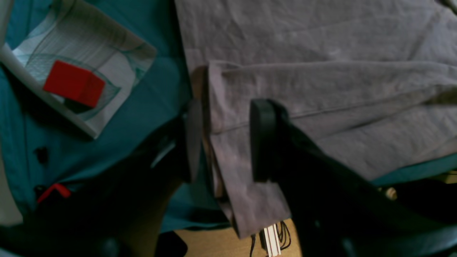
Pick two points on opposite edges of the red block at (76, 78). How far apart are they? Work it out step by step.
Physical size ≈ 3.0 cm
Edge pixels: (69, 99), (81, 67)
Size in the image = sqrt((81 - 69)^2 + (99 - 67)^2) = 34 px
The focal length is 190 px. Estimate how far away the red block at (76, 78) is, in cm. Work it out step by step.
Distance = focal length * physical size / size in the image = 190 * 3.0 / 34 = 16.8 cm
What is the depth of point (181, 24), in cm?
21.3
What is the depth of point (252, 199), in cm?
18.8
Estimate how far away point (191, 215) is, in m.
0.200
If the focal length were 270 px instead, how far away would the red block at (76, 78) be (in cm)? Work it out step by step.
Distance = focal length * physical size / size in the image = 270 * 3.0 / 34 = 23.8 cm
